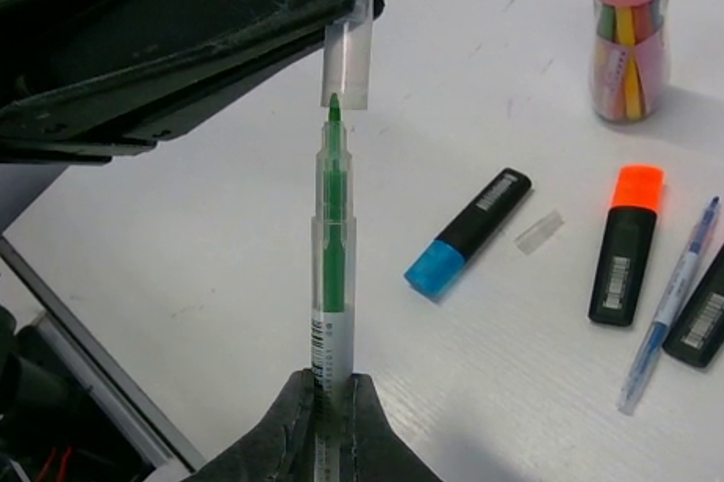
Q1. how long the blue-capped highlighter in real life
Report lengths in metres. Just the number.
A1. 0.106

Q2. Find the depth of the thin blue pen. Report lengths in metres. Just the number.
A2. 0.340

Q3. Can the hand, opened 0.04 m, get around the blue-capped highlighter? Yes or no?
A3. Yes.

